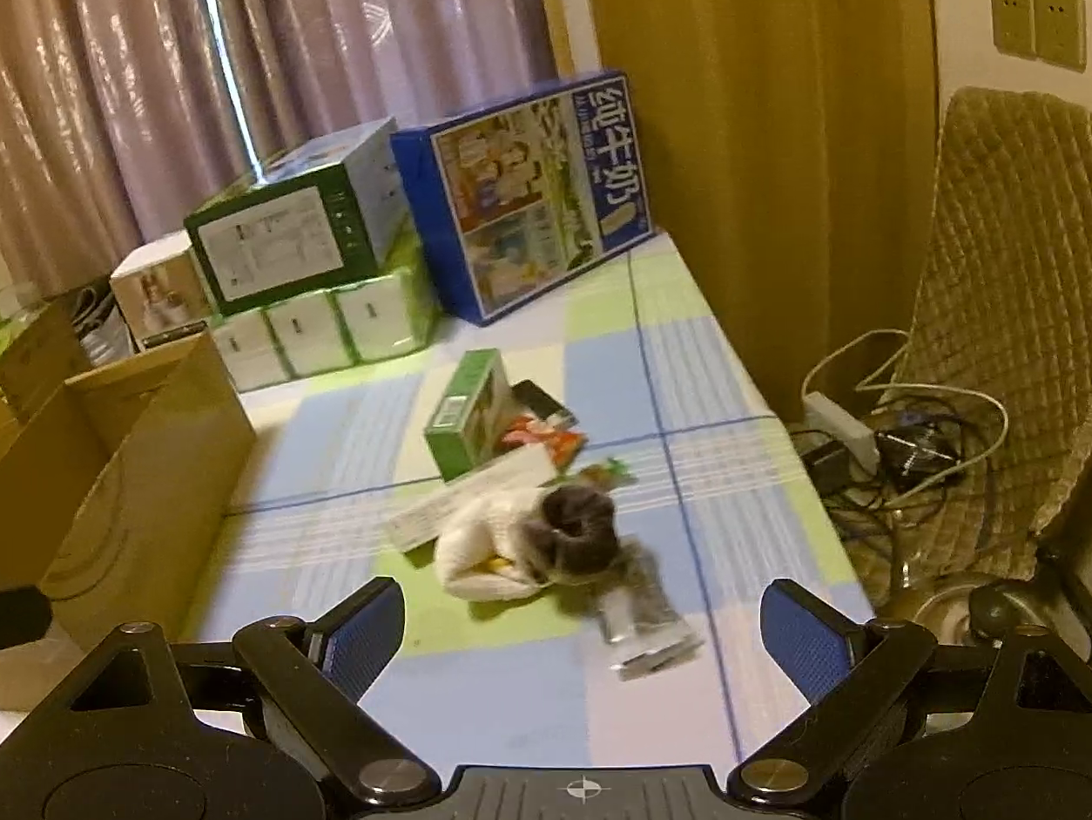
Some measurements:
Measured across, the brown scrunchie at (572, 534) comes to 5.2 cm.
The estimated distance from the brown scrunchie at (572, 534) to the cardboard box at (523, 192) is 45.0 cm.
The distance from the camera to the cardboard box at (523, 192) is 67.7 cm.
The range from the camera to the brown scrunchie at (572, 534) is 36.4 cm.
